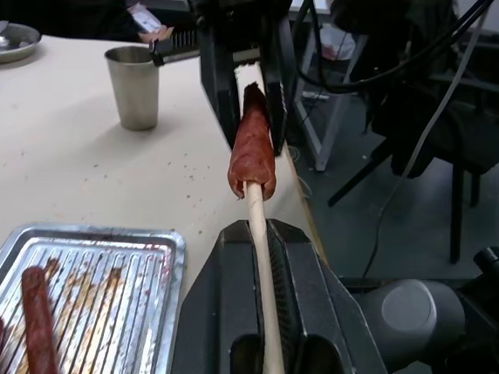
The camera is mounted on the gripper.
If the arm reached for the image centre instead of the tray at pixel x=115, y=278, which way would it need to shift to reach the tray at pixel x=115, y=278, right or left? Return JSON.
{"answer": "left"}
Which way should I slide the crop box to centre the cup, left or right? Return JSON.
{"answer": "left"}
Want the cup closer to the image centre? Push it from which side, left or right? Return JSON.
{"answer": "left"}
